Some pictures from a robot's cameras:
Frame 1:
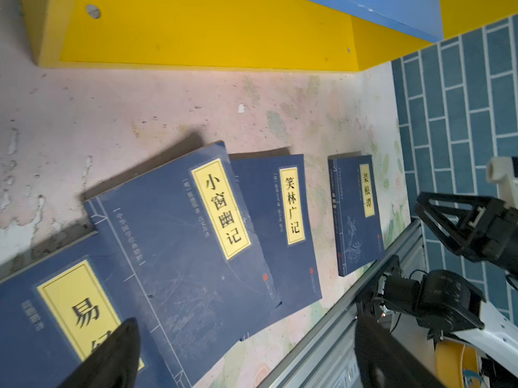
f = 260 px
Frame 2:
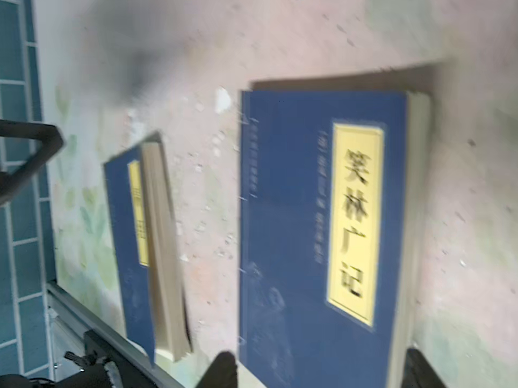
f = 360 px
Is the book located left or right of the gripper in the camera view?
Left
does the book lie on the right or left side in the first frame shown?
Right
